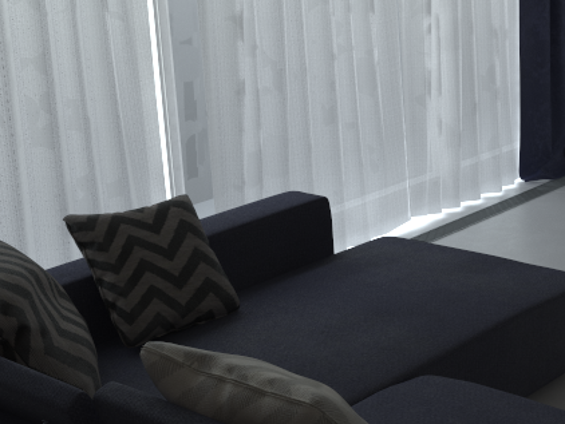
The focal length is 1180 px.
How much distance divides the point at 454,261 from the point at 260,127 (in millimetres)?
1070

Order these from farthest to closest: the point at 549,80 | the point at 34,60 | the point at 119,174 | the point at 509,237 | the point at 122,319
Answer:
the point at 549,80, the point at 509,237, the point at 119,174, the point at 34,60, the point at 122,319

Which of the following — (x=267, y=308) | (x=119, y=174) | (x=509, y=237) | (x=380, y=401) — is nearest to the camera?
(x=380, y=401)

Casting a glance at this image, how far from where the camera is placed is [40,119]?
390 cm

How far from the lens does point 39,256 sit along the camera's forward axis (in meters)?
4.02

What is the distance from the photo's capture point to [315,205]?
3.93 m

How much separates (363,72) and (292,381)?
118 inches

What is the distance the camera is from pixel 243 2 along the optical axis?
440 cm

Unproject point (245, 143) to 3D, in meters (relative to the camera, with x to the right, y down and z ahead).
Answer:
(-0.14, -0.26, 4.44)

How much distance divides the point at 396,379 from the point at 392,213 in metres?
2.22

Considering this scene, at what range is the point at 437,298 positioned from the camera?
344 centimetres

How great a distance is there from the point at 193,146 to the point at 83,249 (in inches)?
53.3

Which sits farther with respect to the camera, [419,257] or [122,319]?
[419,257]

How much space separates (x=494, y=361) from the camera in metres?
3.29

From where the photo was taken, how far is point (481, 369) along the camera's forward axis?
10.7 feet

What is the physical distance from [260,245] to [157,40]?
3.18 ft

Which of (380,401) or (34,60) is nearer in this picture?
(380,401)

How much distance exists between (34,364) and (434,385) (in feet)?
3.14

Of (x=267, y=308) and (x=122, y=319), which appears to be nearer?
(x=122, y=319)

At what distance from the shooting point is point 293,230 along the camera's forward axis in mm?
3874

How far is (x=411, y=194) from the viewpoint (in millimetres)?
5241

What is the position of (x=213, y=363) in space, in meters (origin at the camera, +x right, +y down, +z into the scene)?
(-0.12, 0.27, 2.19)

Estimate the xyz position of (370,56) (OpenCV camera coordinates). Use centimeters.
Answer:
(37, -65, 488)
